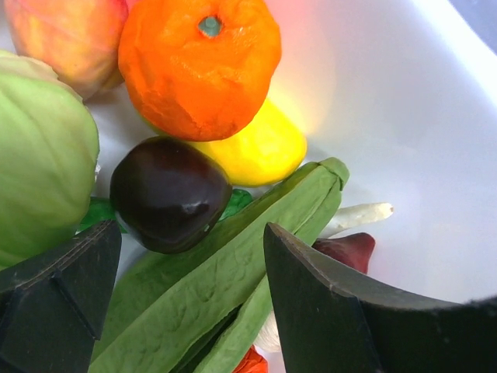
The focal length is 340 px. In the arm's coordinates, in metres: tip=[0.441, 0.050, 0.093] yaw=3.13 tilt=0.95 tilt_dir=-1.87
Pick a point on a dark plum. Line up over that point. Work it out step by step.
Dark plum: pixel (170, 186)
Spot straight below the gripper: (182, 225)
Gap right in the image ≈ -0.005 m
Gap up in the image ≈ 0.018 m
Image right, in the arm's axes = (cos(yaw), sin(yaw)) = (cos(3.13), sin(3.13)) = (-1.000, 0.012)
Image up, in the arm's axes = (-sin(yaw), cos(yaw)) = (-0.012, -1.000)
Move = gap right × image right + gap up × image up = -0.005 × (-1.000, 0.012) + 0.018 × (-0.012, -1.000) = (0.005, -0.018) m
New position = tip + move = (0.441, 0.050) + (0.005, -0.018) = (0.446, 0.032) m
Length of the move = √(0.005² + (-0.018)²) = 0.019 m
Lined up before moving (within 0.02 m)? 0.019 < 0.02, so yes
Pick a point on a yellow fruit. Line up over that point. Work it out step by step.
Yellow fruit: pixel (258, 155)
Spot straight below the gripper: (182, 225)
Gap right in the image ≈ 0.057 m
Gap up in the image ≈ 0.038 m
Image right, in the arm's axes = (cos(yaw), sin(yaw)) = (cos(3.13), sin(3.13)) = (-1.000, 0.012)
Image up, in the arm's axes = (-sin(yaw), cos(yaw)) = (-0.012, -1.000)
Move = gap right × image right + gap up × image up = 0.057 × (-1.000, 0.012) + 0.038 × (-0.012, -1.000) = (-0.057, -0.037) m
New position = tip + move = (0.441, 0.050) + (-0.057, -0.037) = (0.384, 0.013) m
Length of the move = √((-0.057)² + (-0.037)²) = 0.068 m
Lined up before moving (within 0.02 m)? 0.068 ≥ 0.02, so no
